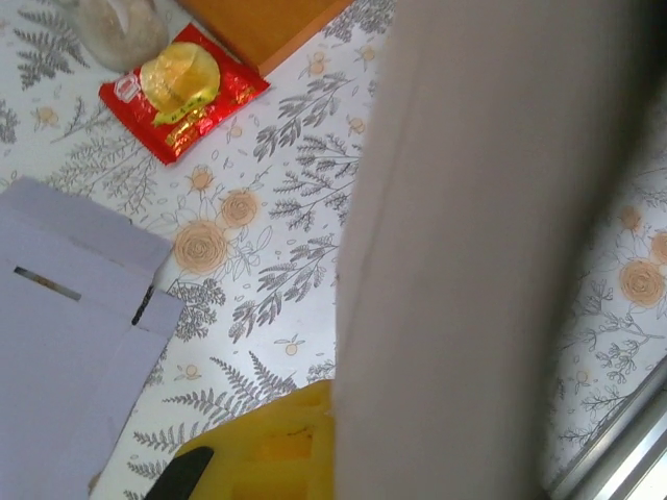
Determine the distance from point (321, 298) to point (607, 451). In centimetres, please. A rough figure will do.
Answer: 25 centimetres
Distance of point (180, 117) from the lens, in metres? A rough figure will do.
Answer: 0.31 metres
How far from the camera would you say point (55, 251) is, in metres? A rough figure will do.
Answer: 0.29 metres
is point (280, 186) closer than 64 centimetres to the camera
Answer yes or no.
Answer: yes
